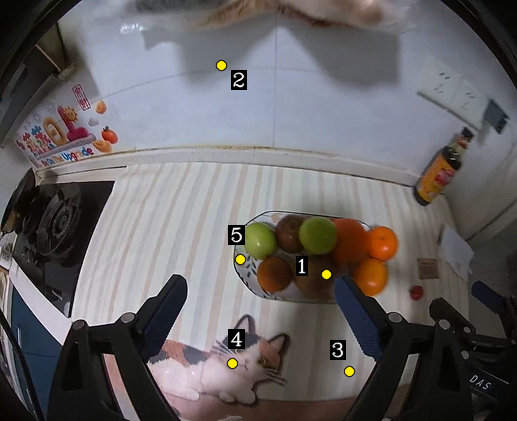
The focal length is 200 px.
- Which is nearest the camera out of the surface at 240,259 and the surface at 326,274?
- the surface at 326,274
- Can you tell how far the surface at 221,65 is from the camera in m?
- 0.255 m
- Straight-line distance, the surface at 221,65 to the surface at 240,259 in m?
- 0.331 m
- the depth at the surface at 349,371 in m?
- 0.238 m
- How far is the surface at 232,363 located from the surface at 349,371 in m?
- 0.200 m
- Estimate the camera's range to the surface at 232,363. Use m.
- 0.257 m
